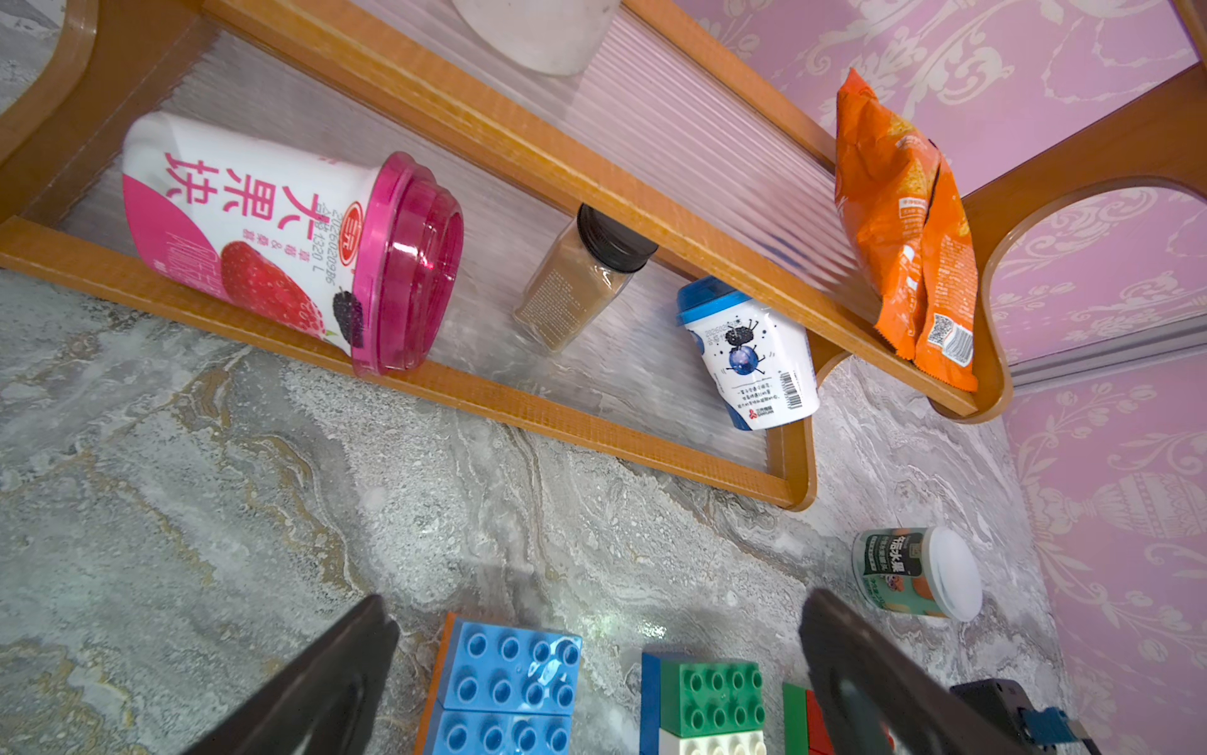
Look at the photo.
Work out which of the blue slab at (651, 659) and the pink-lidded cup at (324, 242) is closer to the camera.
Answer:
The pink-lidded cup
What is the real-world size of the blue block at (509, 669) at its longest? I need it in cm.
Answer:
6.4 centimeters
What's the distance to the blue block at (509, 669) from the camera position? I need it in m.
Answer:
0.199 meters
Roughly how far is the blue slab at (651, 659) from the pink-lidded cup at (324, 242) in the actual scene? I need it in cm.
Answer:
27.6 centimeters
